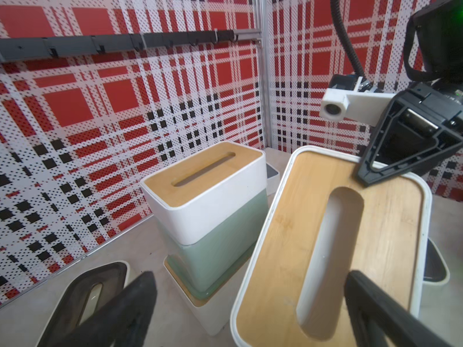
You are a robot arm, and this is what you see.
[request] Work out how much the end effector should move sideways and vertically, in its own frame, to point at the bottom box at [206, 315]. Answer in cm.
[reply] left: 6.7 cm, down: 23.9 cm
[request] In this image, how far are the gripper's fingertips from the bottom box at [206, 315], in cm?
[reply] around 27.4 cm
